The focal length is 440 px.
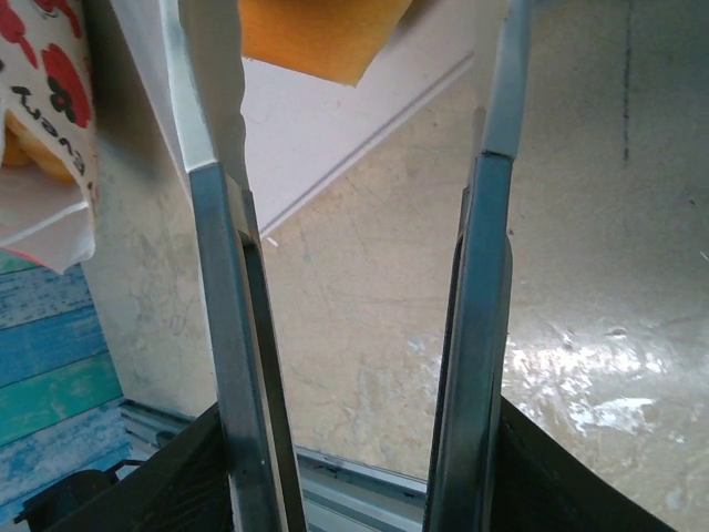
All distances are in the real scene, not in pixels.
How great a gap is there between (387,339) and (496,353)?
148 mm

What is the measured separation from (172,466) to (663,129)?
0.459ft

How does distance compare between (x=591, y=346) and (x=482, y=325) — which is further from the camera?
(x=591, y=346)

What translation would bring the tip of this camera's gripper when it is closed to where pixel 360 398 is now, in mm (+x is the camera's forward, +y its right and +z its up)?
(149, 2, -43)

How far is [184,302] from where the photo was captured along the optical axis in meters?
0.398

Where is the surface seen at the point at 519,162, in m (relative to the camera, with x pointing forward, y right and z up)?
(0.147, 0.056, 0.034)

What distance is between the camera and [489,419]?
0.070 m

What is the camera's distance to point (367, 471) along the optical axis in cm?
25.9

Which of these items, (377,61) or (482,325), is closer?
(482,325)

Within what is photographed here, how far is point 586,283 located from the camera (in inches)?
5.57

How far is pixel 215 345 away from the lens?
0.077 m

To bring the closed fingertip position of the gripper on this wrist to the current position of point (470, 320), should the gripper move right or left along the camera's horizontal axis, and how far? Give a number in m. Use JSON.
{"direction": "right", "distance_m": 0.017}

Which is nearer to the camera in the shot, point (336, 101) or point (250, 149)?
point (336, 101)

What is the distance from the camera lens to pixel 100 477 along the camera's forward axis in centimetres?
42.6

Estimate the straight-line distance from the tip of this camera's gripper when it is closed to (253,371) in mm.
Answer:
31

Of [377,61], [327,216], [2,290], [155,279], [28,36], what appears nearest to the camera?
[377,61]

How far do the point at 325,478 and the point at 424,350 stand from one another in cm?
15.7

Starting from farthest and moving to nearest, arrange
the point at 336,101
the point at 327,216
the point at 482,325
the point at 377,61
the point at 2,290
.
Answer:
the point at 2,290 > the point at 327,216 > the point at 336,101 > the point at 377,61 > the point at 482,325

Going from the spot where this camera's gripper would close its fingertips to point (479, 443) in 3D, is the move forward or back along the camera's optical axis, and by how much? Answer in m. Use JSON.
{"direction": "back", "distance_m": 0.026}

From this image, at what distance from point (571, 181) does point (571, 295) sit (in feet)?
0.125

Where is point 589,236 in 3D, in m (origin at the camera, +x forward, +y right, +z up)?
(0.137, 0.075, 0.009)

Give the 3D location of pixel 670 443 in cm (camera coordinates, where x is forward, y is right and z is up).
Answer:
(13.6, 10.0, -5.7)

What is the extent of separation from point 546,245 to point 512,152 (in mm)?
85

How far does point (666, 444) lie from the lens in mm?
137

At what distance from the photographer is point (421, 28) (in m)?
0.158

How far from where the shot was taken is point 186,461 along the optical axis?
2.53 inches
